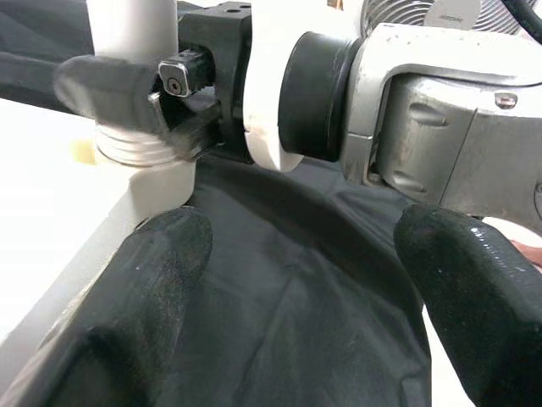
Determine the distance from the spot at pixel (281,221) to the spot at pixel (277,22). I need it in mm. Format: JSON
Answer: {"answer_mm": 137}
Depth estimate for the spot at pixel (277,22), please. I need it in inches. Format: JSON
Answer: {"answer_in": 4.2}
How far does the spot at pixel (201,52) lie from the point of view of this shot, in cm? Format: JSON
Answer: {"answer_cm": 11.4}
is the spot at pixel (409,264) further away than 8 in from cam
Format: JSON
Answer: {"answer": false}
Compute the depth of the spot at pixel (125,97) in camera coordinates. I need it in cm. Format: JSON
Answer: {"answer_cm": 11.7}
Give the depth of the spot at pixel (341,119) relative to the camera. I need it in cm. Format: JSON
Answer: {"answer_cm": 11.2}
